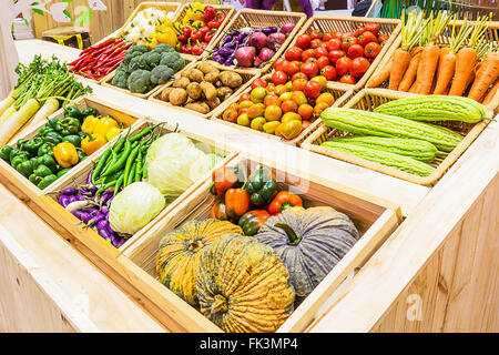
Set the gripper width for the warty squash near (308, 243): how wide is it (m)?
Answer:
Maybe 0.194 m.
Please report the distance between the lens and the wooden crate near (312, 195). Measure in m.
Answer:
The camera is 1.428 m from the wooden crate near (312, 195).
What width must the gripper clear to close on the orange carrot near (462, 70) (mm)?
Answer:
Close to 41 mm.
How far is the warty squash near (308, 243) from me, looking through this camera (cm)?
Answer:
The camera is 125.4 cm from the warty squash near (308, 243).
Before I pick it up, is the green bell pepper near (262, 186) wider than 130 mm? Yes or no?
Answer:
no
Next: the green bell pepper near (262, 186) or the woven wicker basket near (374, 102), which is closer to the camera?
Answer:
The green bell pepper is nearer.
